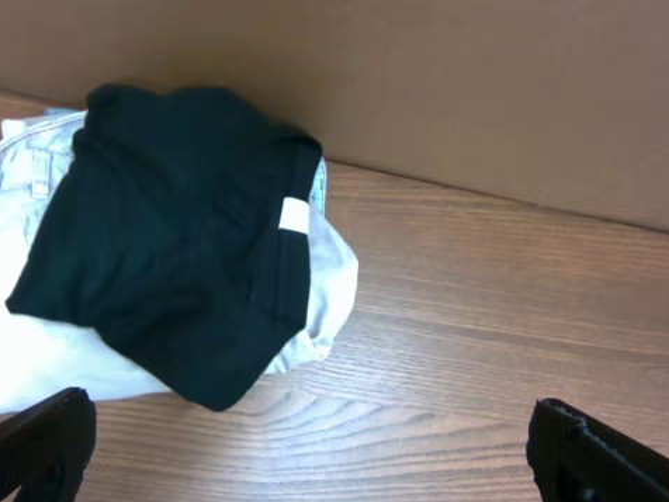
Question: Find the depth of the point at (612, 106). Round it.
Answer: 36 centimetres

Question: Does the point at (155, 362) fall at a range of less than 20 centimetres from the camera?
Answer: Nope

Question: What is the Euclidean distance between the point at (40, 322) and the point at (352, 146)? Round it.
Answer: 33 centimetres

